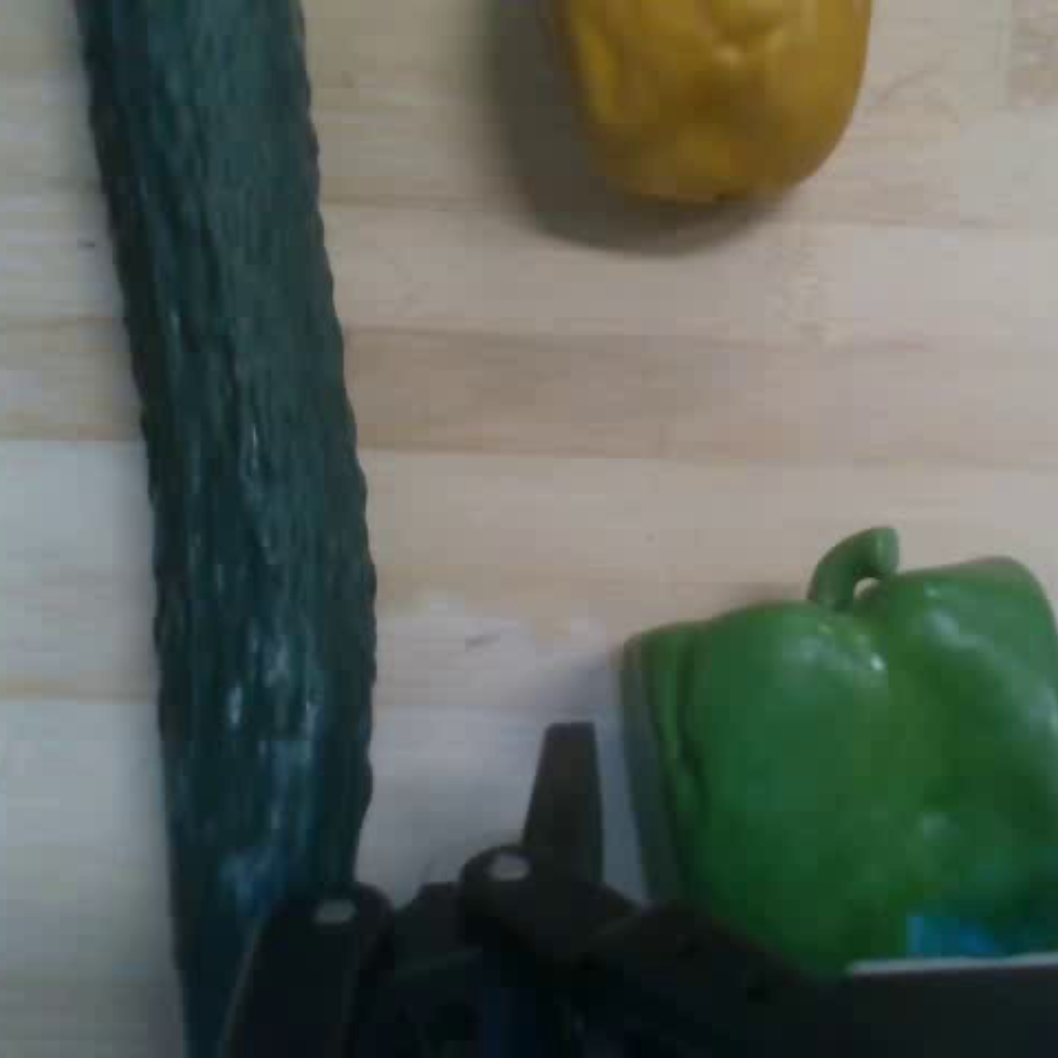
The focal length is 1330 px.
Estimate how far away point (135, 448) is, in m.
0.249
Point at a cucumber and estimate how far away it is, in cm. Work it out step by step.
Position in the image: (203, 131)
Endpoints: (156, 526), (364, 505)
Size in the image = √((364 - 156)² + (526 - 505)²) = 209 px
Actual size ≈ 3.4 cm
Depth = focal length · actual size / size in the image = 1330 · 3.4 / 209 = 21.6 cm
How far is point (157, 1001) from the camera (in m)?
0.235
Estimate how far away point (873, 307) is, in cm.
26.0
